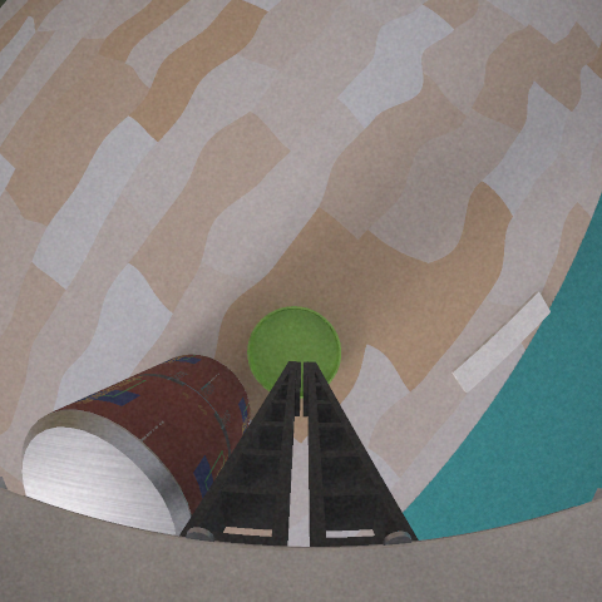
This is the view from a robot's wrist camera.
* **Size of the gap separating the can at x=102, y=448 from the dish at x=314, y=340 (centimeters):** 1.0
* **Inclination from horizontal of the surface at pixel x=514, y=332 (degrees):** 0
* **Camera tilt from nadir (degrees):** 1
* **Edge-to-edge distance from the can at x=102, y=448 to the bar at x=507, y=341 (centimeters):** 12.2
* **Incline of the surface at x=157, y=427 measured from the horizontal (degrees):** 90
